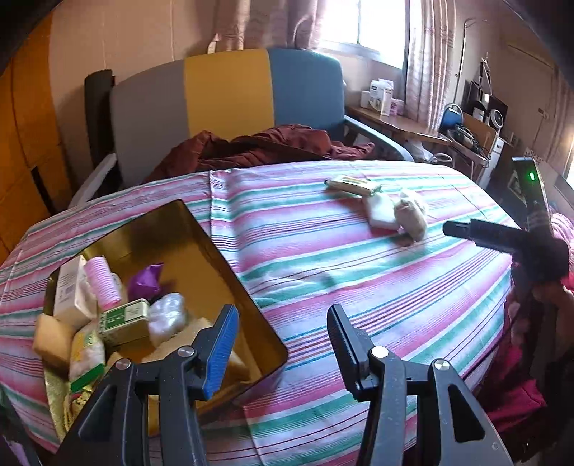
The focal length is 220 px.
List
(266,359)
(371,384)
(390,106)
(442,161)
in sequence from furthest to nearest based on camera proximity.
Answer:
(390,106)
(442,161)
(266,359)
(371,384)

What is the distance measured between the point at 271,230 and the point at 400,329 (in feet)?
0.74

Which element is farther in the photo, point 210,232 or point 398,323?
point 210,232

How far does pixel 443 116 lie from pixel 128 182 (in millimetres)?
2320

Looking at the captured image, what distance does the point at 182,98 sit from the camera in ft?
2.30

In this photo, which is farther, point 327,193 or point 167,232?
point 327,193

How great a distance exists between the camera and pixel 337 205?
39.0cm

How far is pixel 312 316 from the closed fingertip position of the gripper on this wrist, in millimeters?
115

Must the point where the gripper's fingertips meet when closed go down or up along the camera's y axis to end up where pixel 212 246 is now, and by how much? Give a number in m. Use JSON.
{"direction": "up", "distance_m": 0.040}

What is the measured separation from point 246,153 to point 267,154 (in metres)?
0.06

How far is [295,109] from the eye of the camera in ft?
2.81

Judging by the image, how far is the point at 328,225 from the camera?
13.65 inches

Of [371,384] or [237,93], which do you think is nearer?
[371,384]

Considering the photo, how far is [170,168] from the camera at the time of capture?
52.1cm

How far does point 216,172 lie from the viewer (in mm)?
462

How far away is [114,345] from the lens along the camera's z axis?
186 millimetres

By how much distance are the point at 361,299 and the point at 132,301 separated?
0.902 feet

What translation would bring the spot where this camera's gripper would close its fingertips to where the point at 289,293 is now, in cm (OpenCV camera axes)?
(0.9, 1.5, 12.4)

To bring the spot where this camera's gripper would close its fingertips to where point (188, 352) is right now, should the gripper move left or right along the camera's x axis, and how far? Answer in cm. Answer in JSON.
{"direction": "left", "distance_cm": 3.6}

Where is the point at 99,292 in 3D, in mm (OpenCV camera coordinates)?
(-220, 50, 197)

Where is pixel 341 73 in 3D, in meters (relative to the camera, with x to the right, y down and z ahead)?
(0.298, -0.890, 0.812)

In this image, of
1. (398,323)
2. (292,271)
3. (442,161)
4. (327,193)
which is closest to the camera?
(398,323)

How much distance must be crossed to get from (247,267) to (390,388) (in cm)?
24.8

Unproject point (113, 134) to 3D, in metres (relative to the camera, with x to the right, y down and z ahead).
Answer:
(-0.763, -0.527, 0.677)

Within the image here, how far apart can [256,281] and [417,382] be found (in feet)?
0.74

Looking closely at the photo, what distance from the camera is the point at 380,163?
0.55 m

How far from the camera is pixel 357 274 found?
0.28 metres
